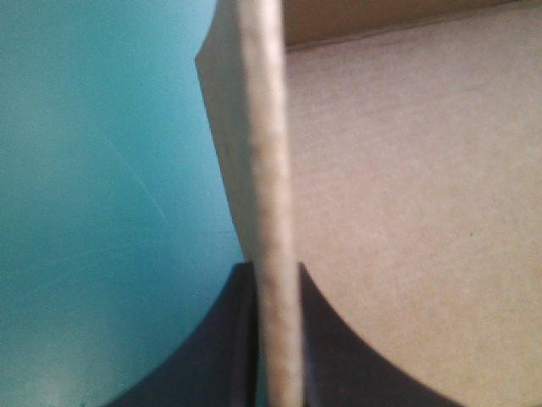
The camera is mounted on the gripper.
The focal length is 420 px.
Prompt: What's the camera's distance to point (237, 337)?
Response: 7.9 centimetres.

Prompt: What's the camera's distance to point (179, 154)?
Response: 31.2 centimetres.

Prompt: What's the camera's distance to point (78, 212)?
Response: 30.1 centimetres.

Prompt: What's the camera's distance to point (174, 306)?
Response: 28.1 centimetres.

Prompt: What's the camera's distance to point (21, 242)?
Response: 29.4 centimetres.

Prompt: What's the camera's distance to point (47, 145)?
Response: 31.1 centimetres.

